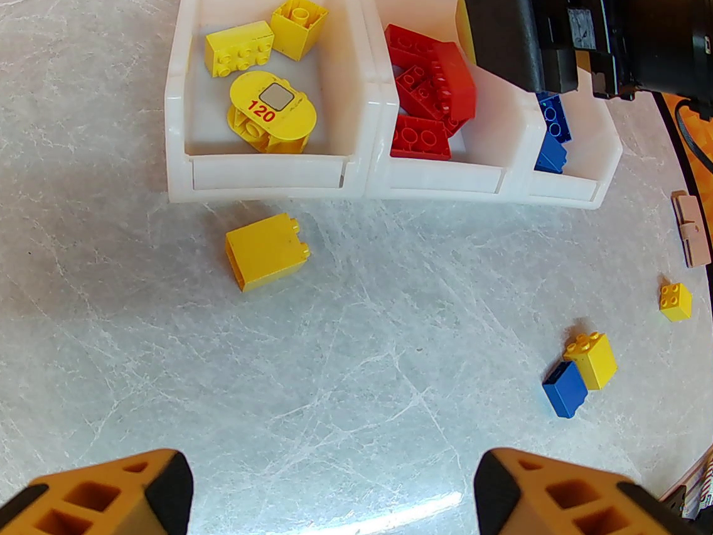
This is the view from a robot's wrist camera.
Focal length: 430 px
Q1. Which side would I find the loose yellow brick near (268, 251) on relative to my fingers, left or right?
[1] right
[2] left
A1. 2

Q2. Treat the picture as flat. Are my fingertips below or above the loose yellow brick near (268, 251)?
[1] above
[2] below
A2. 2

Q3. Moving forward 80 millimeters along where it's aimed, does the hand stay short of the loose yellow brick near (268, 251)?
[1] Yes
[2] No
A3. 1

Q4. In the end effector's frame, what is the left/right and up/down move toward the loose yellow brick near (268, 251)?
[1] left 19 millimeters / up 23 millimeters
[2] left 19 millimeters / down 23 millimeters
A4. 2

